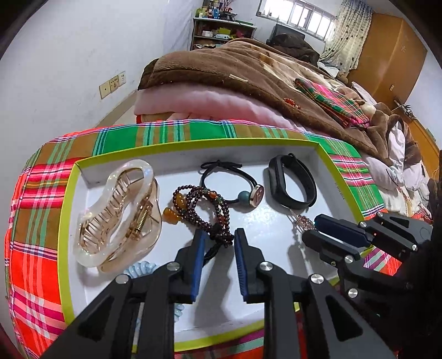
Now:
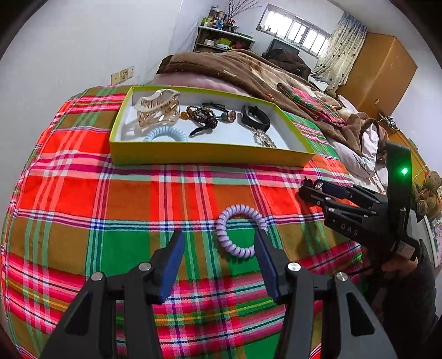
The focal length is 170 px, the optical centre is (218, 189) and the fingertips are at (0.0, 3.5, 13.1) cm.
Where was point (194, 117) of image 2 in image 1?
[189, 217]
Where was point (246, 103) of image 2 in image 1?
[276, 150]
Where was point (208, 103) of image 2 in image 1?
[212, 162]
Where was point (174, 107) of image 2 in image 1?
[147, 214]
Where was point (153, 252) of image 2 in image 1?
out of view
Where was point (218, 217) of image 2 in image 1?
out of view
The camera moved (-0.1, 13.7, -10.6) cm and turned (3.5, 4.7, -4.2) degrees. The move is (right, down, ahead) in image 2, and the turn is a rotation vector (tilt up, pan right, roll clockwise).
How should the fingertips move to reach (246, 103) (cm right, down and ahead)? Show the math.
Match in image 1: (276, 150)
Lens distortion: too large to triangulate
Depth: about 29.5 cm
Right of the camera: about 5.4 cm
Down from the camera: about -16.7 cm
From the fingertips = (right, down, depth) - fingertips = (5.4, -16.7, 29.5) - (0.0, 3.5, 13.1) = (5.4, -20.2, 16.4) cm
If I closed now, would that point be between the fingertips? no
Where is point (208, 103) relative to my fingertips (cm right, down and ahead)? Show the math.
Match in image 1: (212, 162)
Lens distortion: too large to triangulate
Depth: about 27.7 cm
Right of the camera: about -1.8 cm
Down from the camera: about -15.6 cm
From the fingertips = (right, down, depth) - fingertips = (-1.8, -15.6, 27.7) - (0.0, 3.5, 13.1) = (-1.8, -19.1, 14.6) cm
If I closed now, would that point be between the fingertips? no
